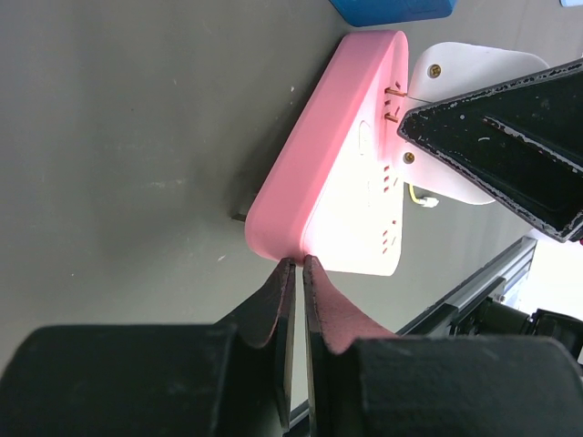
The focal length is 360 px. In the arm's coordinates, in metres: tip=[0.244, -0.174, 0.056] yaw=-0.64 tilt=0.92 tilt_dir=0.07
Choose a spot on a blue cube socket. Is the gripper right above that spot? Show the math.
Blue cube socket: pixel (359, 13)
Where the gripper would land: (235, 236)
Gap right in the picture ≈ 0.071 m
Gap up in the picture ≈ 0.108 m
Picture right, in the arm's axes = (cos(yaw), sin(yaw)) = (cos(-0.64), sin(-0.64)) = (0.802, -0.597)
Picture up, in the arm's axes = (-sin(yaw), cos(yaw)) = (0.597, 0.802)
Move = gap right · picture right + gap up · picture up = 0.071 · (0.802, -0.597) + 0.108 · (0.597, 0.802) = (0.121, 0.044) m
Target = tip + move = (0.244, -0.174) + (0.121, 0.044) = (0.365, -0.130) m
Length of the move = √(0.121² + 0.044²) = 0.129 m
Lined up (within 0.02 m)? 0.129 ≥ 0.02, so no
